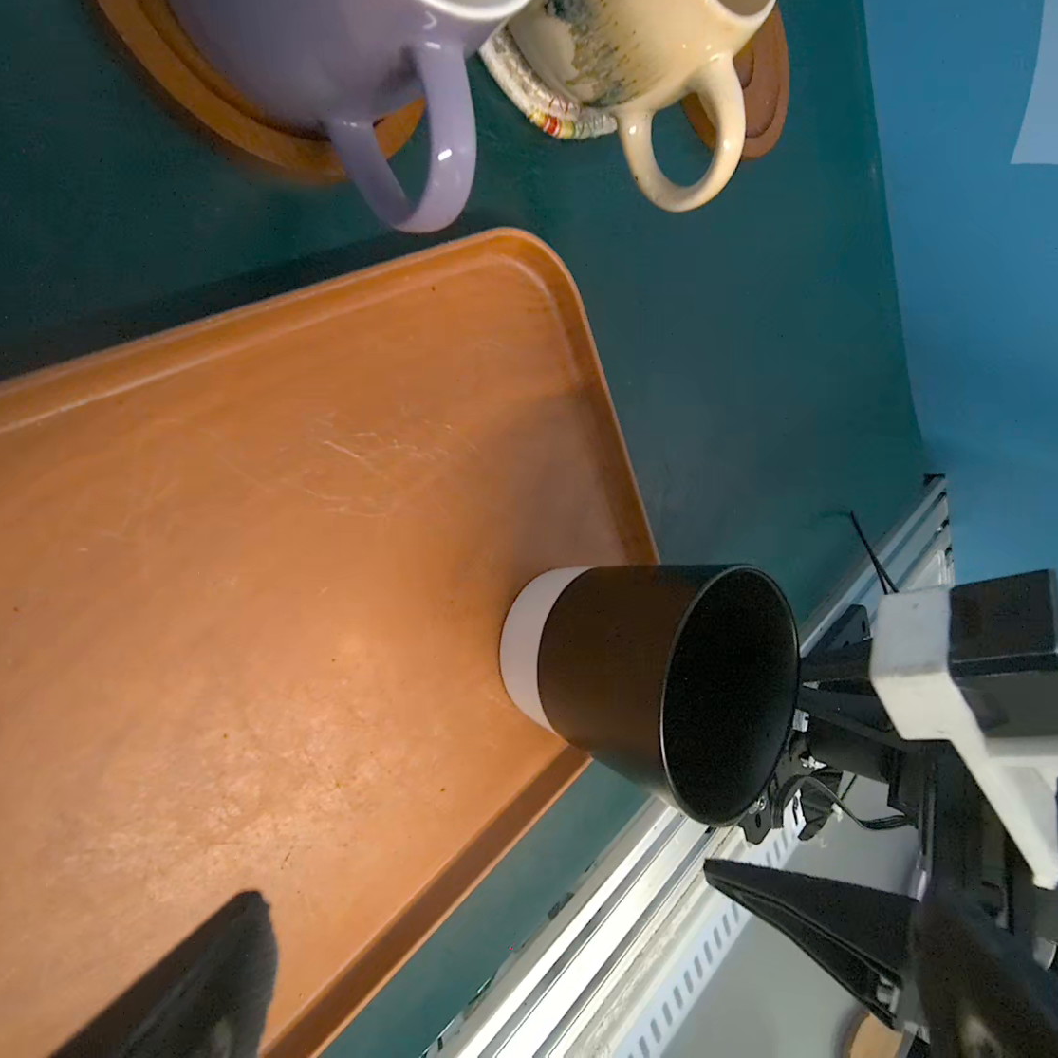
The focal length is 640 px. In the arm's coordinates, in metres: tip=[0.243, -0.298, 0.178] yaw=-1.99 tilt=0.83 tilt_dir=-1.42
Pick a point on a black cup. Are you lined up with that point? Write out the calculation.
Black cup: pixel (651, 660)
Spot straight below the gripper: (251, 688)
Gap right in the picture: about 0.097 m
Gap up in the picture: about 0.007 m
Picture right, in the arm's axes = (cos(yaw), sin(yaw)) = (cos(-1.99), sin(-1.99)) = (-0.407, -0.913)
Picture up, in the arm's axes = (-sin(yaw), cos(yaw)) = (0.913, -0.407)
Move = gap right * picture right + gap up * picture up = 0.097 * (-0.407, -0.913) + 0.007 * (0.913, -0.407) = (-0.033, -0.091) m
Target = tip + move = (0.243, -0.298) + (-0.033, -0.091) = (0.210, -0.389) m
Length of the move = sqrt((-0.033)^2 + (-0.091)^2) = 0.097 m
Lined up (within 0.02 m)? 0.097 >= 0.02, so no
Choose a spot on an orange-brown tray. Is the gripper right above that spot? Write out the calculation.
Orange-brown tray: pixel (102, 617)
Spot straight below the gripper: (251, 688)
Gap right in the picture: about -0.039 m
Gap up in the picture: about 0.026 m
Picture right, in the arm's axes = (cos(yaw), sin(yaw)) = (cos(-1.99), sin(-1.99)) = (-0.407, -0.913)
Picture up, in the arm's axes = (-sin(yaw), cos(yaw)) = (0.913, -0.407)
Move = gap right * picture right + gap up * picture up = -0.039 * (-0.407, -0.913) + 0.026 * (0.913, -0.407) = (0.040, 0.025) m
Target = tip + move = (0.243, -0.298) + (0.040, 0.025) = (0.283, -0.273) m
Length of the move = sqrt(0.040^2 + 0.025^2) = 0.047 m
Lined up (within 0.02 m)? 0.047 >= 0.02, so no
